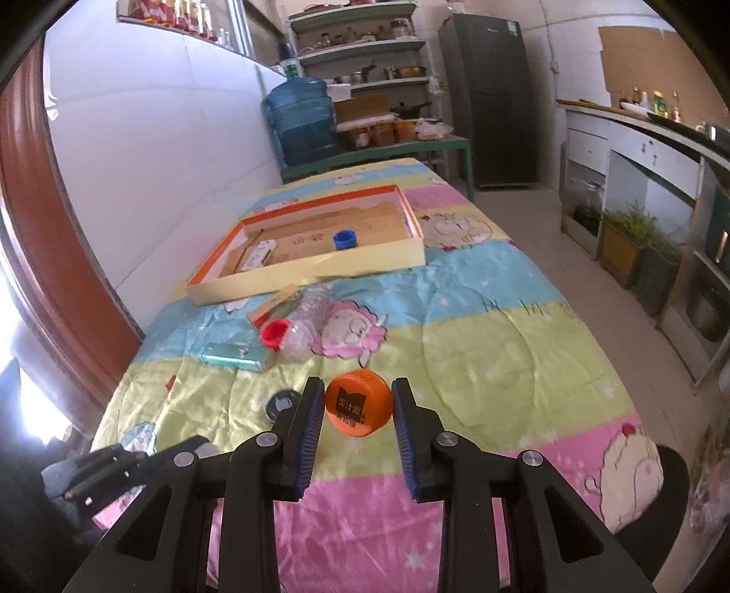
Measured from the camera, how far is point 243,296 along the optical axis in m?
0.323

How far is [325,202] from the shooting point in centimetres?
47.1

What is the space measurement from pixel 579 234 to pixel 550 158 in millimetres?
1047

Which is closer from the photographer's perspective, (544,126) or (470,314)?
(470,314)

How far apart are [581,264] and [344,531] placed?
144.6 cm

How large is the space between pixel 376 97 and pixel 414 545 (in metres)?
1.391

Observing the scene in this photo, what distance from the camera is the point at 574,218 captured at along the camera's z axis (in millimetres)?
1156

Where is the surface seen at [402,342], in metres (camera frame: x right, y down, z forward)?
(0.033, 0.024, 0.222)

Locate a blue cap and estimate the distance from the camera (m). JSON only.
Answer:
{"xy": [345, 238], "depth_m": 0.369}

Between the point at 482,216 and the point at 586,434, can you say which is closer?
the point at 586,434

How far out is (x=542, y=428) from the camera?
14.0 centimetres

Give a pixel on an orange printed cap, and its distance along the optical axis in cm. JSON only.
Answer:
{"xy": [358, 403], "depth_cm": 11.5}

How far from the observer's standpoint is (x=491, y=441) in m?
0.144

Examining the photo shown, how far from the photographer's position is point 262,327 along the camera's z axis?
265 mm

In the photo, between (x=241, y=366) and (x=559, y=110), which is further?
(x=559, y=110)

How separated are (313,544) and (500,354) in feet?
0.592

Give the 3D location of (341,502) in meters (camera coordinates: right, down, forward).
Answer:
(-0.010, 0.109, 0.135)

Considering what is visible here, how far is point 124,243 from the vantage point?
0.295m

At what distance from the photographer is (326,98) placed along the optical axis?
0.920 meters
